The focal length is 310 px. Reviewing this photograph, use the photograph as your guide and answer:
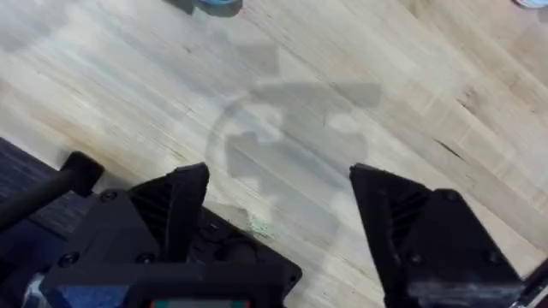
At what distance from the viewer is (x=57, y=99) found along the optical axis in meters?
0.41

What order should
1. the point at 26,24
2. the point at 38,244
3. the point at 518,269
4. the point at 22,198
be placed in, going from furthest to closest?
the point at 518,269, the point at 38,244, the point at 26,24, the point at 22,198

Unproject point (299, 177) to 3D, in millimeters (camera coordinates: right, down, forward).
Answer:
(31, 40, 449)

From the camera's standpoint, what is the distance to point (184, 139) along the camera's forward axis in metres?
0.43

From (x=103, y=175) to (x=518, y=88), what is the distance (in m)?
0.59

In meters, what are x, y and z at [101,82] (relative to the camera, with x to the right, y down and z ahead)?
(-0.228, -0.087, 0.404)

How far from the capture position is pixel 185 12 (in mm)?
391

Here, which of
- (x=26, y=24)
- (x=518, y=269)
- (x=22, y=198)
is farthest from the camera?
(x=518, y=269)

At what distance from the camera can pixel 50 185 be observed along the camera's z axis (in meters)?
0.34

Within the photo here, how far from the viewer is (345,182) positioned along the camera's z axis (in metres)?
0.45

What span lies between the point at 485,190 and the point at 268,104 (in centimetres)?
35.2

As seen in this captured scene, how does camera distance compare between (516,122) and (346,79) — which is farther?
(516,122)

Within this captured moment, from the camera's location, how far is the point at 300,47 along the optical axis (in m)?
0.41

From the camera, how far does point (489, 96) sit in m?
0.44

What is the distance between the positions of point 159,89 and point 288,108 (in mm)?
171

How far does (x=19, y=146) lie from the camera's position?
41.6cm

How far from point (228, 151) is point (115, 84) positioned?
0.17 metres

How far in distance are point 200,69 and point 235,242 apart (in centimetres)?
24.4

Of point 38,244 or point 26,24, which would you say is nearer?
point 26,24

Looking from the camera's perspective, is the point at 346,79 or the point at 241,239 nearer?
the point at 346,79

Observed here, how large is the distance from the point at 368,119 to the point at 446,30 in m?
0.15

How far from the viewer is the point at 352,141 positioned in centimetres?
44.1

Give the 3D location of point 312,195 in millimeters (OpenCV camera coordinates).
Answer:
(51, 67, 456)
